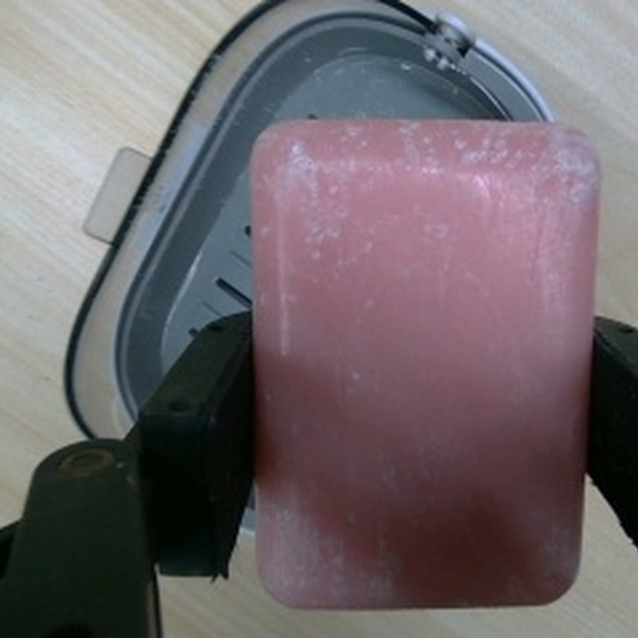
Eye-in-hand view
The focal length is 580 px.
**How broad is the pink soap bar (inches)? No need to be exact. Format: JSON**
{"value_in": 2}

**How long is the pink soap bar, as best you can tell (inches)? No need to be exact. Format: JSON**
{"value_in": 3}

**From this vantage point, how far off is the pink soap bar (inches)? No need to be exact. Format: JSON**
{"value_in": 3}

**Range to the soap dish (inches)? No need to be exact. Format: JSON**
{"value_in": 6}

